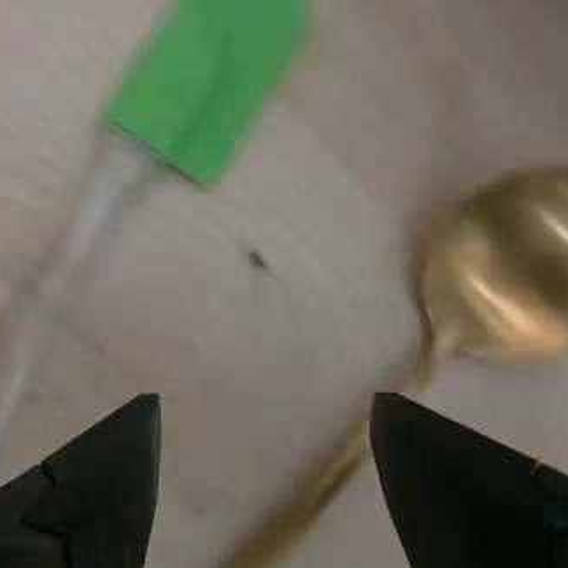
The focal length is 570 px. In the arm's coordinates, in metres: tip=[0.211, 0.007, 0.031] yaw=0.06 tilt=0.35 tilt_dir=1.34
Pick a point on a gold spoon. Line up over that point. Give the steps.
Gold spoon: at (532, 263)
Going straight down, the gripper lands at: (234, 386)
Gap right in the image ≈ 0.070 m
Gap up in the image ≈ 0.033 m
Image right, in the arm's axes = (cos(yaw), sin(yaw)) = (cos(0.06), sin(0.06)) = (0.998, 0.060)
Image up, in the arm's axes = (-sin(yaw), cos(yaw)) = (-0.060, 0.998)
Move = gap right × image right + gap up × image up = 0.070 × (0.998, 0.060) + 0.033 × (-0.060, 0.998) = (0.068, 0.037) m
New position = tip + move = (0.211, 0.007) + (0.068, 0.037) = (0.279, 0.044) m
Distance to move = √(0.068² + 0.037²) = 0.077 m
Lined up before moving (within 0.02 m)? 0.077 ≥ 0.02, so no
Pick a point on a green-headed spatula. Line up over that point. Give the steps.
Green-headed spatula: at (207, 79)
Going straight down, the gripper lands at: (234, 386)
Gap right in the image ≈ -0.008 m
Gap up in the image ≈ 0.081 m
Image right, in the arm's axes = (cos(yaw), sin(yaw)) = (cos(0.06), sin(0.06)) = (0.998, 0.060)
Image up, in the arm's axes = (-sin(yaw), cos(yaw)) = (-0.060, 0.998)
Move = gap right × image right + gap up × image up = -0.008 × (0.998, 0.060) + 0.081 × (-0.060, 0.998) = (-0.013, 0.080) m
New position = tip + move = (0.211, 0.007) + (-0.013, 0.080) = (0.198, 0.087) m
Distance to move = √((-0.013)² + 0.080²) = 0.081 m
Lined up before moving (within 0.02 m)? 0.081 ≥ 0.02, so no
